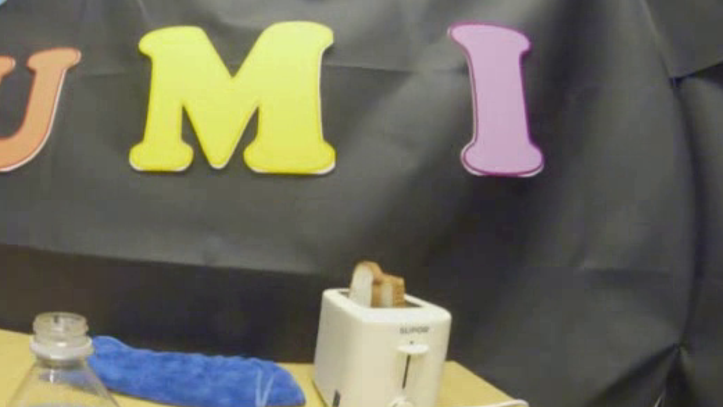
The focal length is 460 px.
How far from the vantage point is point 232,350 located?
2.245 ft

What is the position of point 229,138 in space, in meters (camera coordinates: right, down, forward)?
(-0.218, -0.127, 0.720)

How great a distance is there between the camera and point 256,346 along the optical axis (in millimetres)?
689

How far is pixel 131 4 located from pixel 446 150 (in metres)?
0.730

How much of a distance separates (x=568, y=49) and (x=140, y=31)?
87.0cm

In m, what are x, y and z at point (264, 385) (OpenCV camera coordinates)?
(-0.119, 0.284, 0.556)

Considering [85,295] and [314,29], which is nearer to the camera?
[85,295]

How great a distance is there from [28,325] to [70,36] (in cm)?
71.3

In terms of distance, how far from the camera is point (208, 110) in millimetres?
728

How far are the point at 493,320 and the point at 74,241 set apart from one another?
0.748 metres

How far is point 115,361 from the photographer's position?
529 millimetres

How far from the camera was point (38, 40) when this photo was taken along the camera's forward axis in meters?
0.743

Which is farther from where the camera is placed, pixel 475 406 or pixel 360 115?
pixel 360 115

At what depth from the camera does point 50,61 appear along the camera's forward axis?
73.3 cm

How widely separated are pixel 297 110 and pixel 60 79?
507 millimetres

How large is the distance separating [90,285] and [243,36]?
0.596m

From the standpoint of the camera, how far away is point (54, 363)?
6.17 inches

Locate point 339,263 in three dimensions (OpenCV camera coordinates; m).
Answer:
(-0.033, 0.105, 0.694)

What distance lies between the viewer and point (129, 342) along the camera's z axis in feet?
2.156

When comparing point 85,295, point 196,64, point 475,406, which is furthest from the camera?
point 196,64

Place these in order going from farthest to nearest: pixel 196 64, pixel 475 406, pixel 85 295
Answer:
pixel 196 64
pixel 85 295
pixel 475 406

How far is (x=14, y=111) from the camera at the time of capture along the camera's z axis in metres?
0.697

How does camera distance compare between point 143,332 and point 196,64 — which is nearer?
point 143,332
